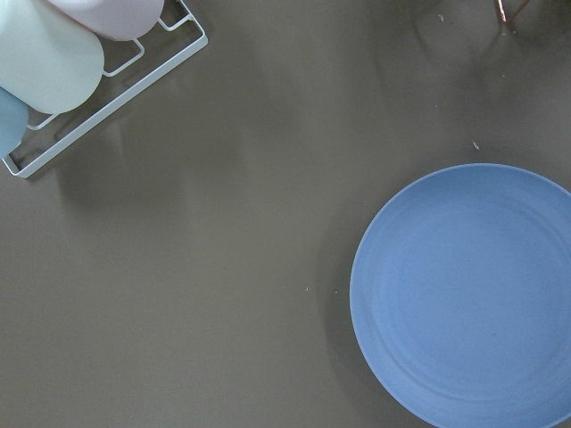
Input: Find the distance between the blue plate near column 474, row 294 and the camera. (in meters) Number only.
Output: 0.363
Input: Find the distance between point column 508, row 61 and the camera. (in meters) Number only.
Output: 0.385
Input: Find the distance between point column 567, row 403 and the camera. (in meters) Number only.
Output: 0.337
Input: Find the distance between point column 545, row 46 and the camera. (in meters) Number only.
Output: 0.384
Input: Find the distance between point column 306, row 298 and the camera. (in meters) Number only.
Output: 0.376
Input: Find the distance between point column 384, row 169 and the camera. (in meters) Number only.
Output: 0.383
